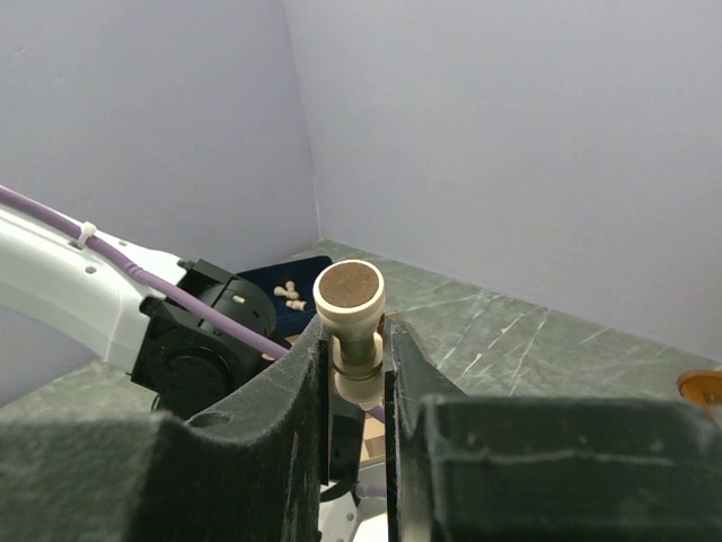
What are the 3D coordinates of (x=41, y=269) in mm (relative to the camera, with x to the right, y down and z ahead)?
(-178, -1, 279)

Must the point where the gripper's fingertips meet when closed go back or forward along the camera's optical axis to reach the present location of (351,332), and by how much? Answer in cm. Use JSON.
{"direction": "back", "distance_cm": 2.5}

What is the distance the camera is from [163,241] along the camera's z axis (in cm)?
87.3

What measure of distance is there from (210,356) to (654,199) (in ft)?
1.914

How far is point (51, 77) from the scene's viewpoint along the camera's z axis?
27.45 inches

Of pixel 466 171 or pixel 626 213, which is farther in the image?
pixel 466 171

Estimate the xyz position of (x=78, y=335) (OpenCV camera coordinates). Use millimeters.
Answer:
(-165, 38, 292)

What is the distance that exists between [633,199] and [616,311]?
0.173 m

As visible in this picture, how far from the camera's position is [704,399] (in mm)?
557

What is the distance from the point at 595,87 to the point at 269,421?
0.670 metres

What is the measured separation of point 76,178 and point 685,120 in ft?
2.731

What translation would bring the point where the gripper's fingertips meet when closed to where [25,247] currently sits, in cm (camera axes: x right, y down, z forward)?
(-18.6, -3.1, 12.7)

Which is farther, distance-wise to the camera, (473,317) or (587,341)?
(473,317)

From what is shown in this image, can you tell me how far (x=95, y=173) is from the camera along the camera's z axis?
767 millimetres

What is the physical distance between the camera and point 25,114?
2.252 feet

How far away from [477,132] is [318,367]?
71.5 centimetres

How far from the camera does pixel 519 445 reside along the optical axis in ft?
0.104

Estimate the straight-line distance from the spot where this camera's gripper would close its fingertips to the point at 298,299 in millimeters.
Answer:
747

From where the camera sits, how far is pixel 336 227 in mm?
1093

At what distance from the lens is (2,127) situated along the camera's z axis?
2.205 feet

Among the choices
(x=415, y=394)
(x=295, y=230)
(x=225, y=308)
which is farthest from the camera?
(x=295, y=230)

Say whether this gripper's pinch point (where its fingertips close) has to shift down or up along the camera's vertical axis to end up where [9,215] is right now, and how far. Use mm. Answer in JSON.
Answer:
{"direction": "up", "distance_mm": 50}

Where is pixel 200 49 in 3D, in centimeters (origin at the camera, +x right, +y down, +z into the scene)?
(-27.3, -37.7, 84.0)

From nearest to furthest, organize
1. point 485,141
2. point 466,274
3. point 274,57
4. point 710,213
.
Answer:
point 710,213
point 485,141
point 466,274
point 274,57

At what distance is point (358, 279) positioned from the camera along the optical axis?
0.125 m

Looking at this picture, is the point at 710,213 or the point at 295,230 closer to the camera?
the point at 710,213

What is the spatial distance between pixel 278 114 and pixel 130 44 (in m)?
0.293
